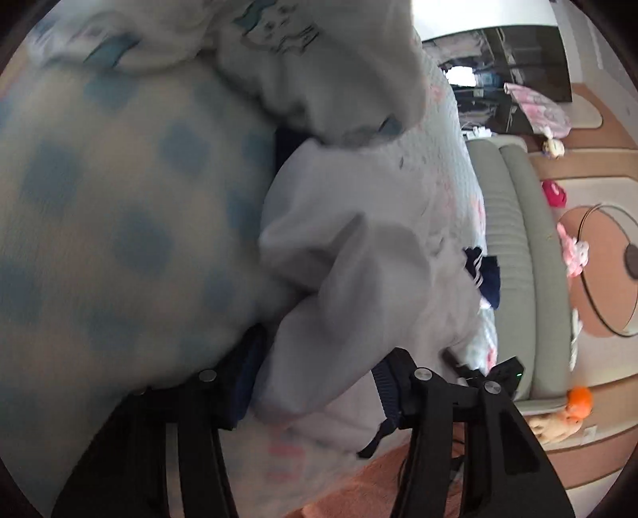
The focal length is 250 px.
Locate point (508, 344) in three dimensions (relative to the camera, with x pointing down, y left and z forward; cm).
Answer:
(31.8, -77.5, 70.5)

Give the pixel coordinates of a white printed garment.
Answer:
(302, 52)

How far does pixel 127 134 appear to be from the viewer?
42 millimetres

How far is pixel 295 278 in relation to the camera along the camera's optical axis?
94 millimetres

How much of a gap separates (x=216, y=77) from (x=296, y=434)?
0.160 m

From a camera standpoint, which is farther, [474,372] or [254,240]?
[474,372]

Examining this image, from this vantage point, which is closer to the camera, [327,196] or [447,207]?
[327,196]

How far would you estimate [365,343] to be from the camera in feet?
0.234

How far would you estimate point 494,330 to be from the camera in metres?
0.676

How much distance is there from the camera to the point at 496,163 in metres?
1.053

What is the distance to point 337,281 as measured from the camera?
0.078 m

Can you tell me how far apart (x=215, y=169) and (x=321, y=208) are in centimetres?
3.8

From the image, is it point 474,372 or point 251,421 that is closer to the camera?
point 251,421

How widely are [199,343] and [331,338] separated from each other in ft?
0.136

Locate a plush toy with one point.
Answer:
(574, 250)

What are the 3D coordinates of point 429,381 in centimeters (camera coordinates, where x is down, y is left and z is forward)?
(3.7, -3.7, 6.6)

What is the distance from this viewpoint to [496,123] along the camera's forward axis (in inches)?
60.89

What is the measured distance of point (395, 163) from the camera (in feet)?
0.802

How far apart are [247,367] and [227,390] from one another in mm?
13
